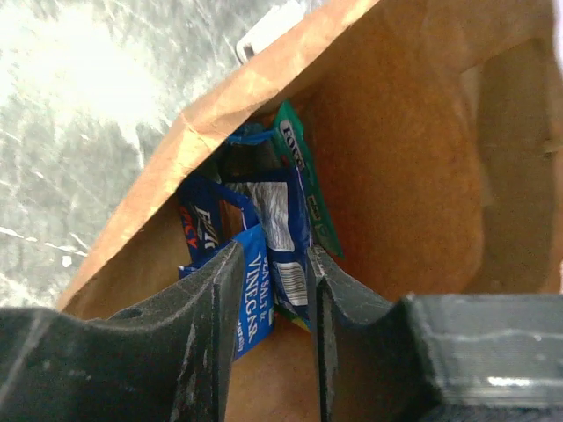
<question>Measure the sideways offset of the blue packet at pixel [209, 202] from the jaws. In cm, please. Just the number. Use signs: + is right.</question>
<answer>-6.0</answer>
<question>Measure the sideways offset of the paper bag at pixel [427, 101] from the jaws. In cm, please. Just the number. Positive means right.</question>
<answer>8.1</answer>
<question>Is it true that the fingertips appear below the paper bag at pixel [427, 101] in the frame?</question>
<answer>yes</answer>
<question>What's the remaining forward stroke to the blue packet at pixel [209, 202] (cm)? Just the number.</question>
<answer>9.8</answer>
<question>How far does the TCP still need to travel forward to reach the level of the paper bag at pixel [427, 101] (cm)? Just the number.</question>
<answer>8.8</answer>
